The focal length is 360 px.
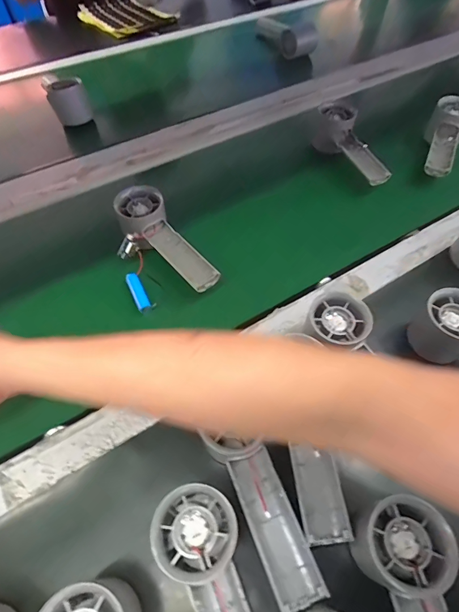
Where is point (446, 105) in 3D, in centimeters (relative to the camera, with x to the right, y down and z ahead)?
(32.2, -29.9, 54.2)

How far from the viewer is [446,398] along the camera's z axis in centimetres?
18.4

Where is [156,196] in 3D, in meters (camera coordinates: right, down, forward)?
(-0.088, -0.132, 0.437)

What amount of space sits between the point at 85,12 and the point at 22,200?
667mm

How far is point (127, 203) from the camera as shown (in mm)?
433

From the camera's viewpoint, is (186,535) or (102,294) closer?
(186,535)

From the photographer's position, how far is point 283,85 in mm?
821

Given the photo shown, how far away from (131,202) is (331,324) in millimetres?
273

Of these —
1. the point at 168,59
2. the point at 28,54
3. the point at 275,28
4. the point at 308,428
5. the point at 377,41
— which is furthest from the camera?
the point at 377,41

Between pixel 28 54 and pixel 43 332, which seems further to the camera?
pixel 28 54

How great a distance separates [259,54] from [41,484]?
3.052 feet

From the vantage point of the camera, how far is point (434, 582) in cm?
23.8

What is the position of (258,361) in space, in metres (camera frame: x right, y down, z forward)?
(0.017, 0.032, 0.211)

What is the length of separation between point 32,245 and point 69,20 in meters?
0.818

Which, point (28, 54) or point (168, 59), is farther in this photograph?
point (28, 54)

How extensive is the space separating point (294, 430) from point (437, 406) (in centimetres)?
7.5

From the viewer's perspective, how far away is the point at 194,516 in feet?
0.861

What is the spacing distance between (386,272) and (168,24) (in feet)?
2.610

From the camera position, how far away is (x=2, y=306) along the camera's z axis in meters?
0.466

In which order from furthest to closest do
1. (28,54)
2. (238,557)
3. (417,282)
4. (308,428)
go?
(28,54)
(417,282)
(238,557)
(308,428)

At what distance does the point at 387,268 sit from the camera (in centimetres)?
43.2

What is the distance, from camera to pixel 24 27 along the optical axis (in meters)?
0.930

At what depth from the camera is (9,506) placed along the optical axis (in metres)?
0.302
